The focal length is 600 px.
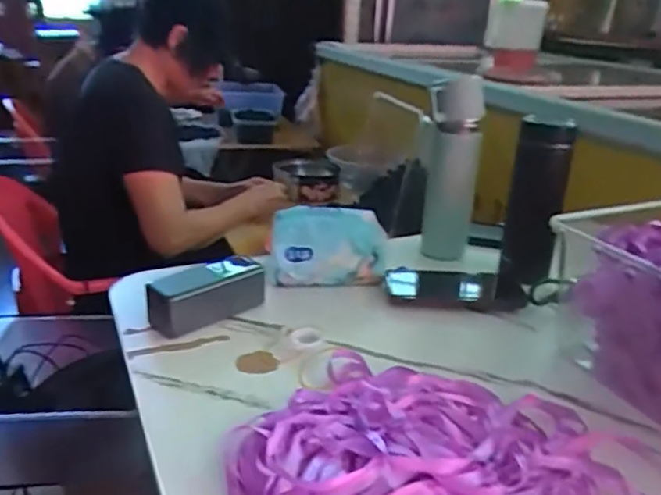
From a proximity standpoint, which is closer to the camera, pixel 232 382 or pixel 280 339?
pixel 232 382

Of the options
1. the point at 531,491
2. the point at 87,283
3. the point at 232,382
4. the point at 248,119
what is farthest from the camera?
the point at 248,119

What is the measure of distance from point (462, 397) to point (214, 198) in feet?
3.144

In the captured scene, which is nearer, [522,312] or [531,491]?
[531,491]

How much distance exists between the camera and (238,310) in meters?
0.687

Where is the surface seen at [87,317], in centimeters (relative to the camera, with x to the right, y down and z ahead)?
(-43.7, 12.6, 107.6)

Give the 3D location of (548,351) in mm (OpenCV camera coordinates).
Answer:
(237, 113, 649)

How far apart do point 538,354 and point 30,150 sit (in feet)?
5.781

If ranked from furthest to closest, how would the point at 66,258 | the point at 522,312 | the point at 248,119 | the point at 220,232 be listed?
the point at 248,119, the point at 66,258, the point at 220,232, the point at 522,312

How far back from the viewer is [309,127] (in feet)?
7.588

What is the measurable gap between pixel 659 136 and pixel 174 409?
2.511 ft

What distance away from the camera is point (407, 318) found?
71.2 cm

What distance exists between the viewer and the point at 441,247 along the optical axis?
896 mm

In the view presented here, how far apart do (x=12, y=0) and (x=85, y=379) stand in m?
2.157

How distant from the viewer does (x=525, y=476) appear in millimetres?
446

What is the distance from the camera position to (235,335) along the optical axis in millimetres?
648

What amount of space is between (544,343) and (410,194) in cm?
79.8

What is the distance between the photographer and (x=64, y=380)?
964 millimetres

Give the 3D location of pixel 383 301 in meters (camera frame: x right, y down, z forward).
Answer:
(0.064, 0.066, 0.724)

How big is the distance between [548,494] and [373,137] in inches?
49.84

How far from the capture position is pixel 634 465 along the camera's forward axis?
480 millimetres

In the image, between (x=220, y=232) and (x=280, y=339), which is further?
(x=220, y=232)

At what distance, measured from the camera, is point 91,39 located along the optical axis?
2072 mm
